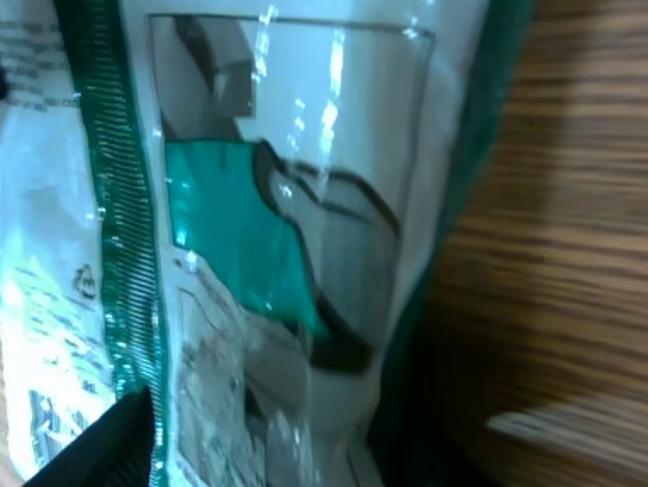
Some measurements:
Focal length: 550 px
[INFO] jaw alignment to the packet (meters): 0.00 left, 0.06 up
